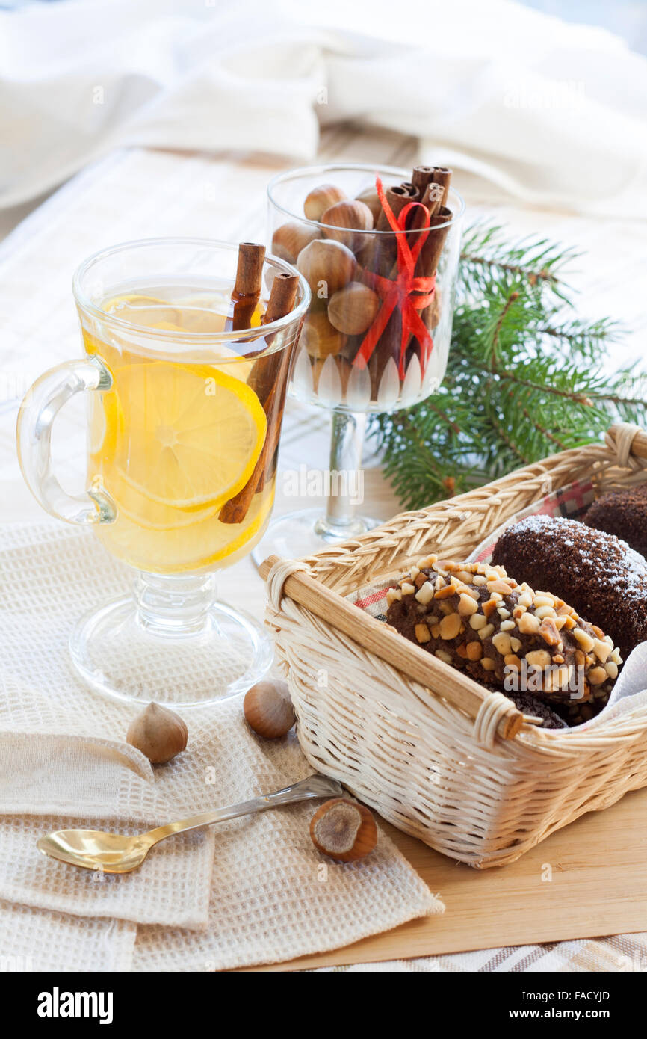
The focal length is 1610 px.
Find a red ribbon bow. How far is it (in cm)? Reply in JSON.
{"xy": [401, 291], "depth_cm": 57.4}
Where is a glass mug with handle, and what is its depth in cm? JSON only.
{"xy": [170, 460], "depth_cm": 51.7}
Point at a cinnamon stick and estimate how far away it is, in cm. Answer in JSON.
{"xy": [268, 396], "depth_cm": 52.6}
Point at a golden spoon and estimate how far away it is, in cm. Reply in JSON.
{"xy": [143, 844], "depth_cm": 48.3}
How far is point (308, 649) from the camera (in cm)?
49.5
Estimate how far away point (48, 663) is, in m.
0.56
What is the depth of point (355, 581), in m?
0.54
